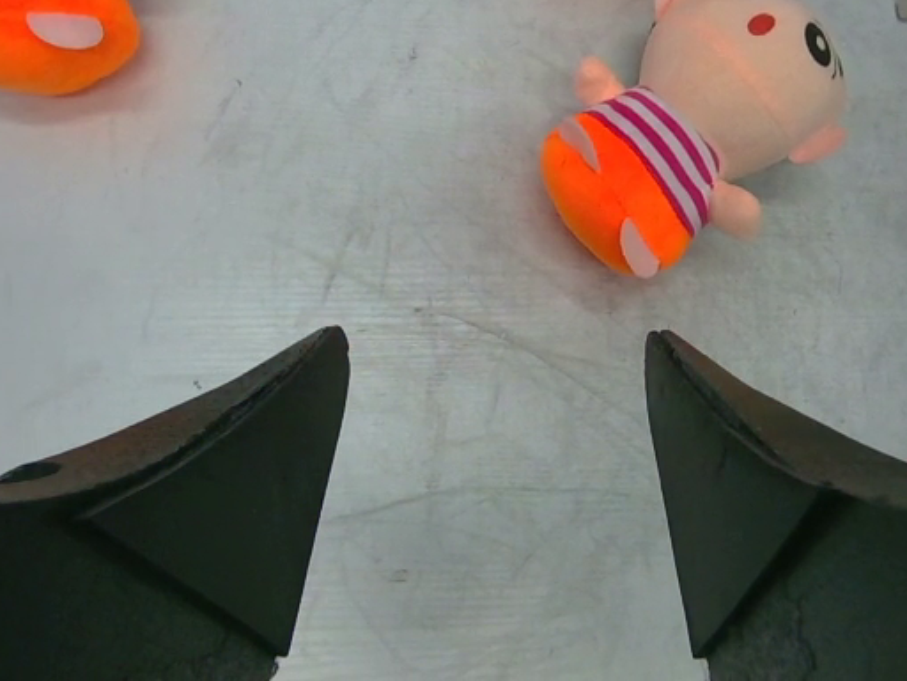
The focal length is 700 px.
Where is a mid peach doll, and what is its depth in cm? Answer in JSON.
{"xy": [741, 94], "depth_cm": 32.3}
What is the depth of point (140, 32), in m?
0.374
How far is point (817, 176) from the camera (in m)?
0.419
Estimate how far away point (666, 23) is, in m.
0.346
